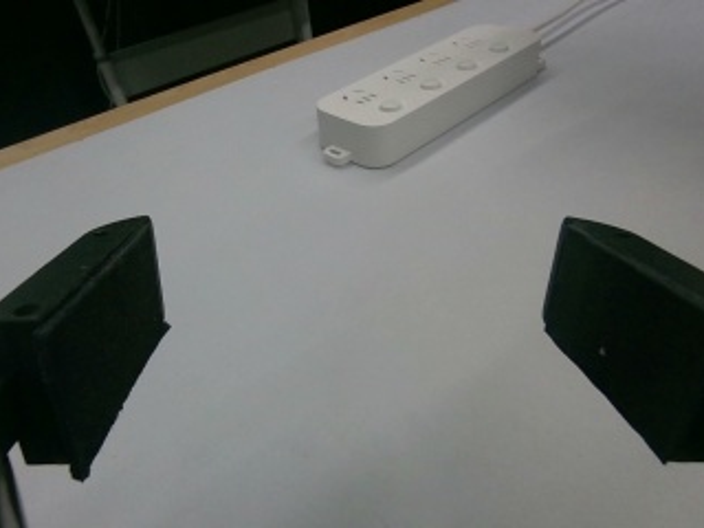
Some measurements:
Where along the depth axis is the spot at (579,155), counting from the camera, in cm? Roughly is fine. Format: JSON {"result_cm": 32}
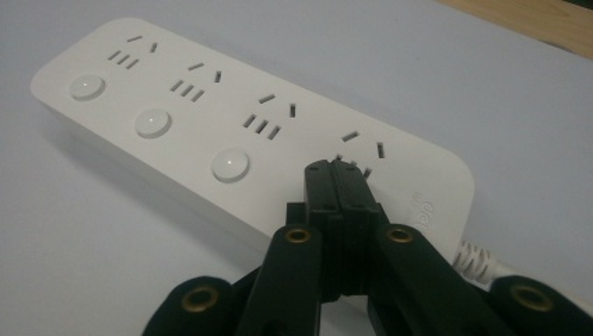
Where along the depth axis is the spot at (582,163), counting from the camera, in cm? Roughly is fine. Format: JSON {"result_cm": 16}
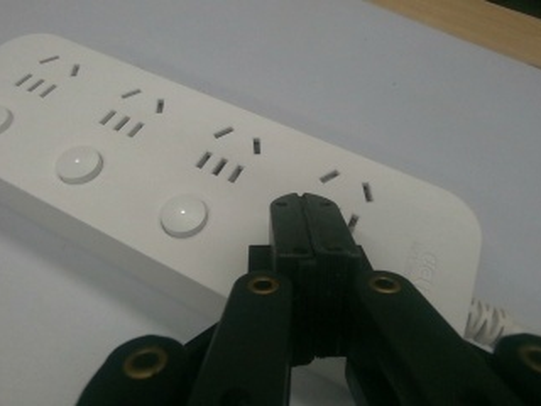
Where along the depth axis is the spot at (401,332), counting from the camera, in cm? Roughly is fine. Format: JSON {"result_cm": 6}
